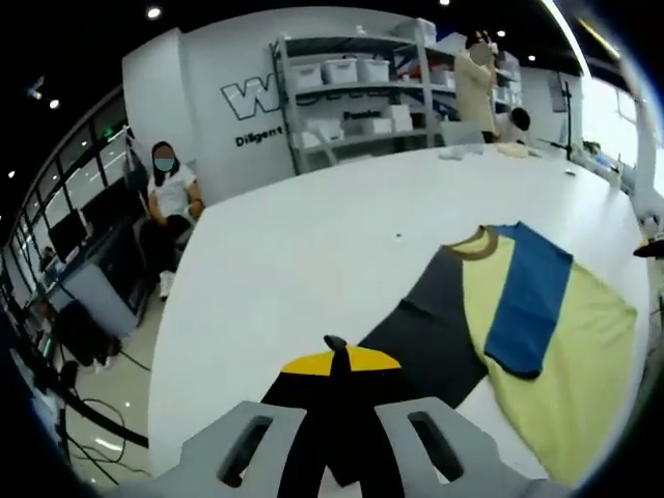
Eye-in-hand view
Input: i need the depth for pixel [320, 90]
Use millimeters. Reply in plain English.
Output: The distance between the lens and pixel [320, 90] is 1576 mm.
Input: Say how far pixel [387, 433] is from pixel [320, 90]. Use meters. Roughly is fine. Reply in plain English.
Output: The Euclidean distance from pixel [387, 433] to pixel [320, 90] measures 2.11 m.
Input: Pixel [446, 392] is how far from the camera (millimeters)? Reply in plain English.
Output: The camera sees pixel [446, 392] at a depth of 162 mm.
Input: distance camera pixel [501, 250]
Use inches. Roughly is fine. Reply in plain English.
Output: Looking through the camera, pixel [501, 250] is about 12 in away.
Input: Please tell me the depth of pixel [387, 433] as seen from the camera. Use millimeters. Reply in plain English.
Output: Pixel [387, 433] sits 43 mm from the camera.
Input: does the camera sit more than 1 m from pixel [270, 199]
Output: No
